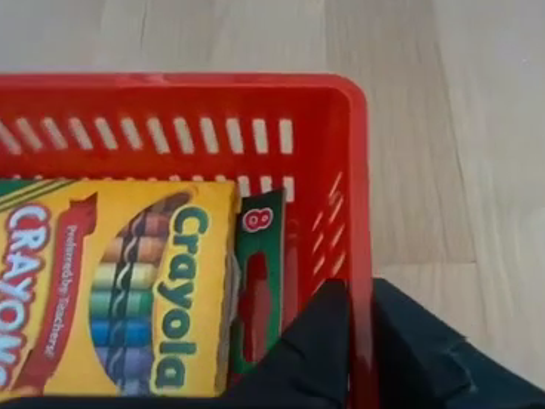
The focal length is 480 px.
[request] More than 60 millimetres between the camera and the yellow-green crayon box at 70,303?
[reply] yes
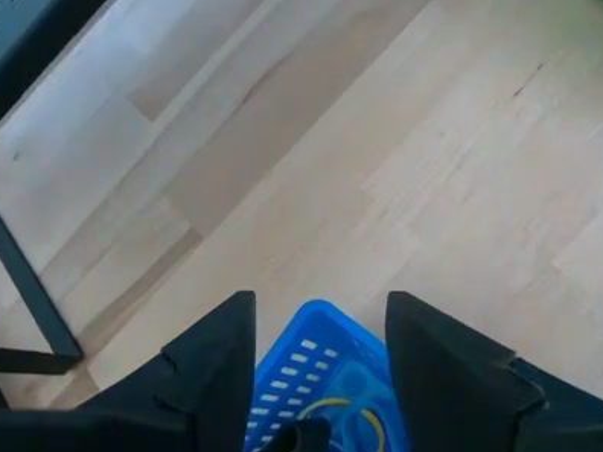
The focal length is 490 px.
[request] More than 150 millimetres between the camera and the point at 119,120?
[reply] yes
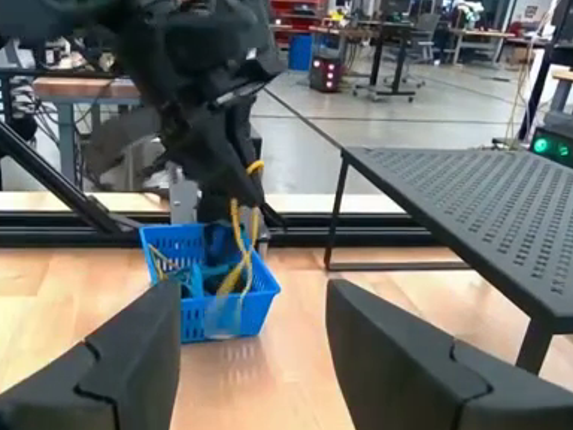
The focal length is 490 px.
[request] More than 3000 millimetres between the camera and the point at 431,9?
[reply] yes
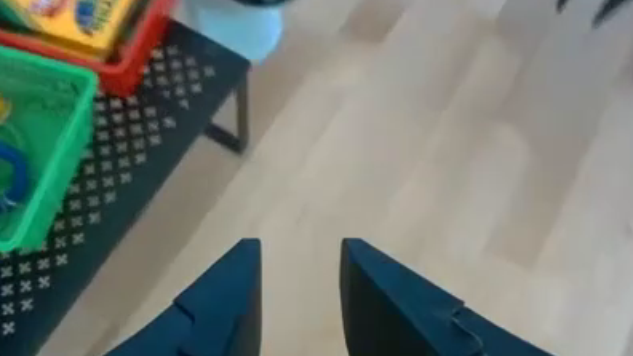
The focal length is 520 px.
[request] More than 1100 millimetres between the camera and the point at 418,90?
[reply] no
